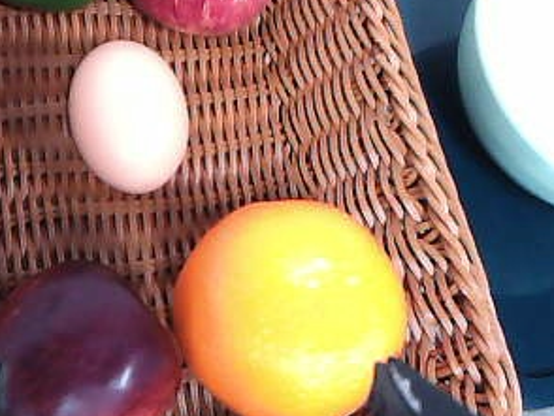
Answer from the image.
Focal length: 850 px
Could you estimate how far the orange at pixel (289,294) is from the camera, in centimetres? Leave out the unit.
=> 26.8
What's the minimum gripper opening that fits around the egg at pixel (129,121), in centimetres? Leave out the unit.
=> 4.3
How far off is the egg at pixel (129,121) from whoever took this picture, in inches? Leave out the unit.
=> 11.9
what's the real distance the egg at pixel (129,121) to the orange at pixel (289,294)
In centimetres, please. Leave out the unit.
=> 8.4
